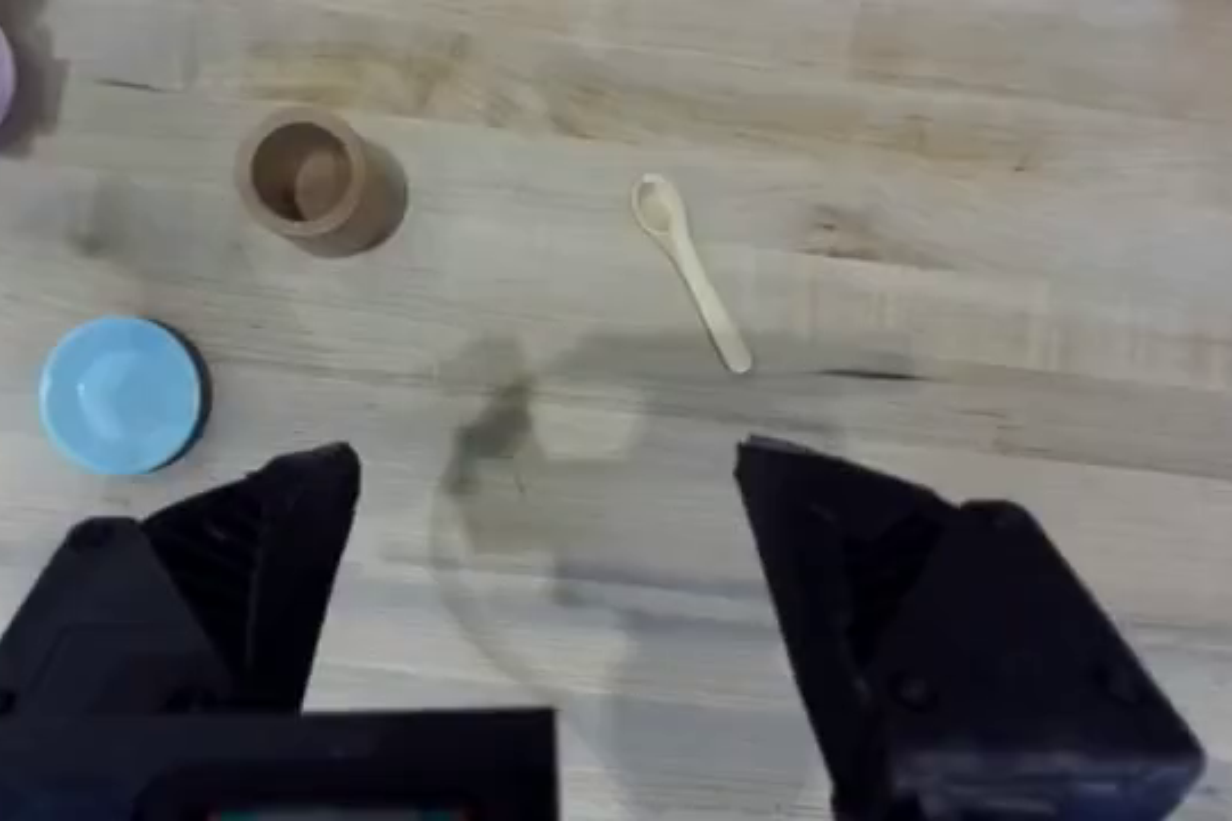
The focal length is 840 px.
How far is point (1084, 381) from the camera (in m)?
0.434
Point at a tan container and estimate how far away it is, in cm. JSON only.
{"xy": [309, 174], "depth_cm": 41.0}
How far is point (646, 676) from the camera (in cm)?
43.0
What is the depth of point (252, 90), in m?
0.422
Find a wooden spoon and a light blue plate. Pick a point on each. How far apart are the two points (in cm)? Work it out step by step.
Wooden spoon: pixel (692, 272), depth ≈ 42.4 cm
Light blue plate: pixel (124, 395), depth ≈ 41.8 cm
Offset in the image plane ≈ 29.2 cm
Depth offset = 42.4 − 41.8 = 0.6 cm
Straight-line distance = √(offset in the image plane² + depth offset²) = √(29.2² + 0.6²) = 29.2 cm
